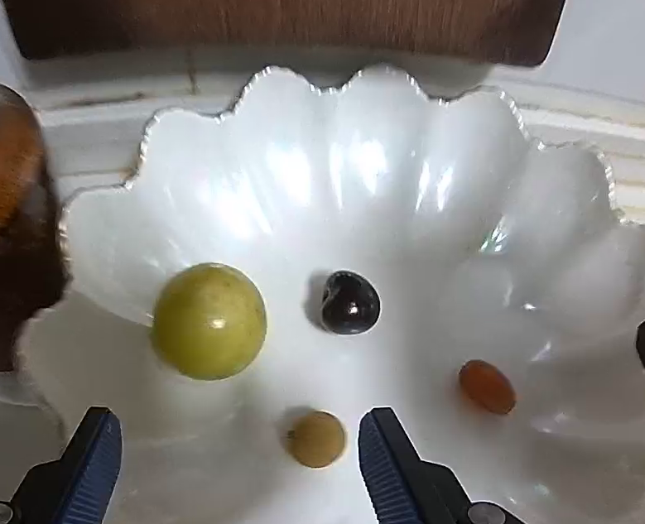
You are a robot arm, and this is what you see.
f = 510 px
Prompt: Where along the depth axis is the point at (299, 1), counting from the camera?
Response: It's roughly 20.7 centimetres from the lens.

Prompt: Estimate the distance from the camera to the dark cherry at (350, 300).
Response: It's about 22.4 centimetres away.

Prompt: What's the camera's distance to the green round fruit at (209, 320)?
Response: Looks like 19.2 centimetres.

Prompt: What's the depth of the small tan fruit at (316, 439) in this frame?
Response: It's about 19.5 centimetres away.

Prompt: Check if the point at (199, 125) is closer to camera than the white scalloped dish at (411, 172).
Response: Yep.

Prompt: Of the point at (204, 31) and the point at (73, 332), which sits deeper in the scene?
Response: That's the point at (204, 31).

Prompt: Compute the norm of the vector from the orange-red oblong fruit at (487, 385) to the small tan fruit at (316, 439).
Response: Around 8.0 centimetres.

